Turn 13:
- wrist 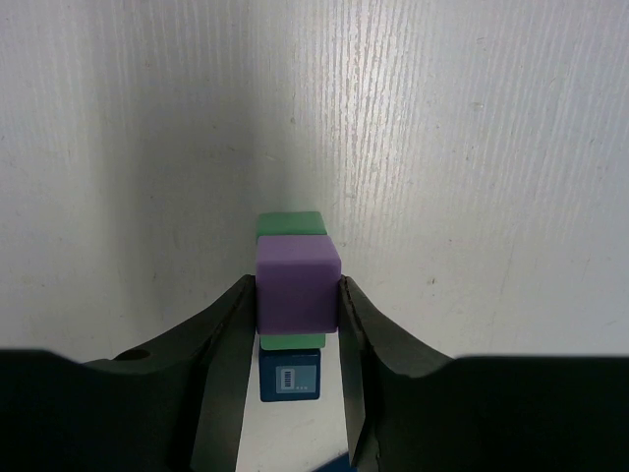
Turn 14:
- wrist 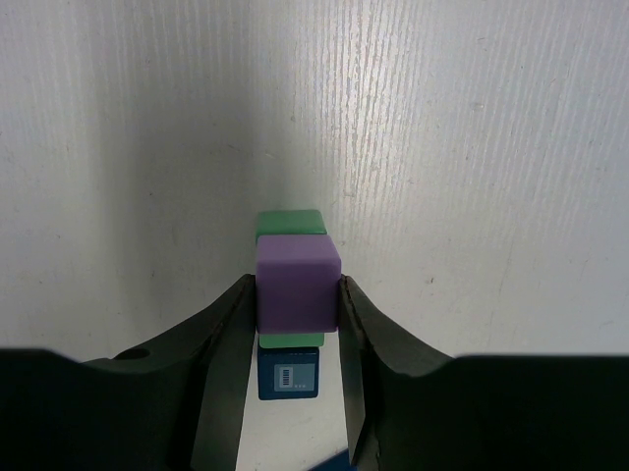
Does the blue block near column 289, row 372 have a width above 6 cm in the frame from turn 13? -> No.
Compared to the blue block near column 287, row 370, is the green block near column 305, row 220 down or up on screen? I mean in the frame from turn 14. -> Up.
